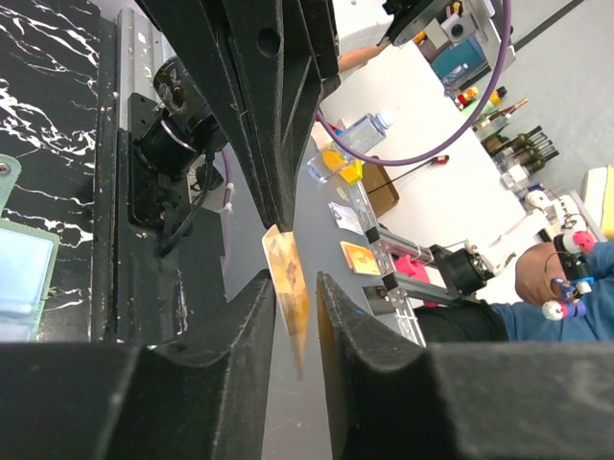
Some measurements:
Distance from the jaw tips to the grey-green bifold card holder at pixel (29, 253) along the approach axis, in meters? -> 0.08 meters
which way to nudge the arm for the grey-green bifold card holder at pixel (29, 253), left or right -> left
